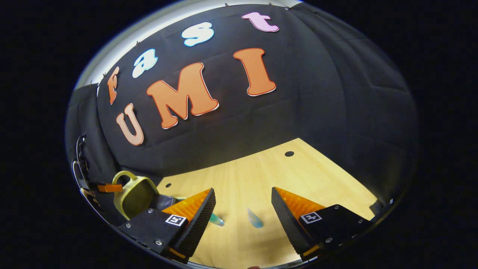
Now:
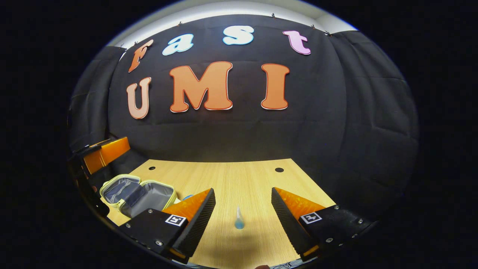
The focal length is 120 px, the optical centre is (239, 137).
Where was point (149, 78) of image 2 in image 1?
[131, 104]
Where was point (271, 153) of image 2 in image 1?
[277, 139]
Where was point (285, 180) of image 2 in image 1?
[298, 164]
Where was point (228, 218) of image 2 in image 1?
[249, 217]
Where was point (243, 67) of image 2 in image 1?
[215, 62]
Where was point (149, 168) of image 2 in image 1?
[166, 186]
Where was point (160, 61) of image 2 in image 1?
[134, 84]
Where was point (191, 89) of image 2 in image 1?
[173, 102]
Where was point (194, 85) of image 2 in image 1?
[174, 96]
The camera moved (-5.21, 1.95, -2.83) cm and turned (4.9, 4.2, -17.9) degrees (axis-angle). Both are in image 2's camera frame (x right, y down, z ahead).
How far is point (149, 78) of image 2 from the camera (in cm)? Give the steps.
Match in image 1: (131, 104)
Lens distortion: too large to triangulate
Depth by eye ≈ 51.6 cm
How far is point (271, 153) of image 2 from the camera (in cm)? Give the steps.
Match in image 1: (277, 139)
Lens distortion: small
Corrected for the turn = (277, 139) rotated by (-4.9, -4.2, 17.9) degrees = (264, 159)
Shift in x = 264 - 271 = -7 px, too small to triangulate
Depth by eye ≈ 75.9 cm
